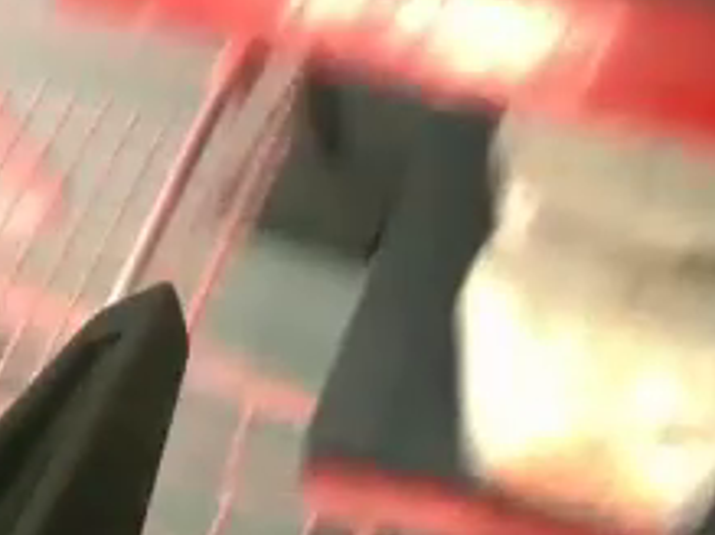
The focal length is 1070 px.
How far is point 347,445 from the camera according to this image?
2.311 feet

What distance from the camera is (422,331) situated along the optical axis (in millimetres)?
734

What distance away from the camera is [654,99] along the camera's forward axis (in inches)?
11.79

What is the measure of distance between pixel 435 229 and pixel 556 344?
0.780ft

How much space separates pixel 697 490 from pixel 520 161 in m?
0.213

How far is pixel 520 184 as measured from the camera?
1.945 feet

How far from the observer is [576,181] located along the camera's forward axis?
58.7cm

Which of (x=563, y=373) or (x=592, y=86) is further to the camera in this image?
(x=563, y=373)

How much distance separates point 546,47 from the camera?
0.306 metres

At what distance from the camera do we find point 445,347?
726 mm

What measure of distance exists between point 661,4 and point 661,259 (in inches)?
11.85

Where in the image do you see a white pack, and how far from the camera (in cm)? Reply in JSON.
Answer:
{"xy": [625, 344], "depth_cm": 53.4}

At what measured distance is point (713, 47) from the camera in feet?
0.944

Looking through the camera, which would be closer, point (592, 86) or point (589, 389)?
point (592, 86)

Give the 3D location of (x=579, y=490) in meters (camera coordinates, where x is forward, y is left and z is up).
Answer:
(0.631, -0.134, -0.137)

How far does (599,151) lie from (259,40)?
29.8 cm

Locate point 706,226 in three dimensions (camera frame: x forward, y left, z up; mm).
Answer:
(564, -189, 23)
